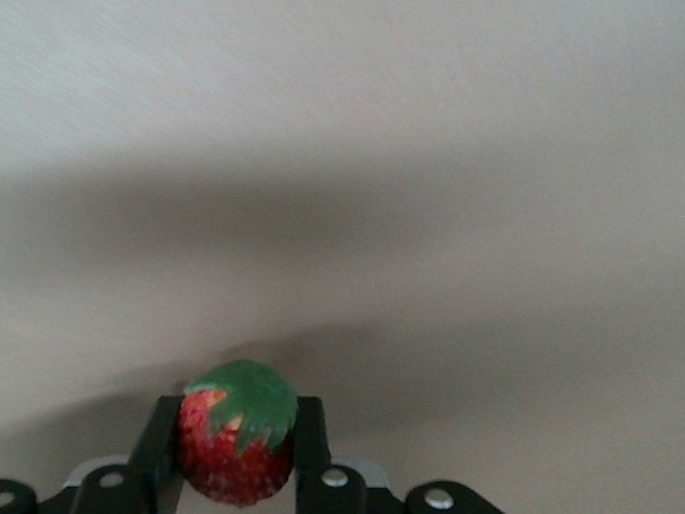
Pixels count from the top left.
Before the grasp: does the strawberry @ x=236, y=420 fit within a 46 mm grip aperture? Yes
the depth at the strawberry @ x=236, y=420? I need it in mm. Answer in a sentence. The depth of the strawberry @ x=236, y=420 is 131 mm.
